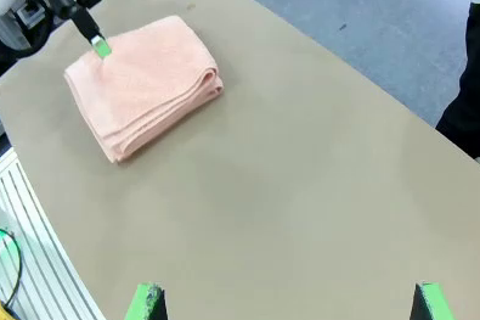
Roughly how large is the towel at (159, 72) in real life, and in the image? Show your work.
Physical size ~ 24.6 cm
Opposite edges: (85, 118), (203, 45)
Size in the image = sqrt((203 - 85)**2 + (118 - 45)**2) = 139 px
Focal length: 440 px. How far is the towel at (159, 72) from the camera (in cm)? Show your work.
Distance = focal length * physical size / size in the image = 440 * 24.6 / 139 = 77.9 cm
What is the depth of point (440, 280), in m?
0.580
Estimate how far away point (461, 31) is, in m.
1.895
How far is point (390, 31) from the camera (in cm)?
195.4
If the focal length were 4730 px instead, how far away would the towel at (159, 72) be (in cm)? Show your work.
Distance = focal length * physical size / size in the image = 4730 * 24.6 / 139 = 837.1 cm
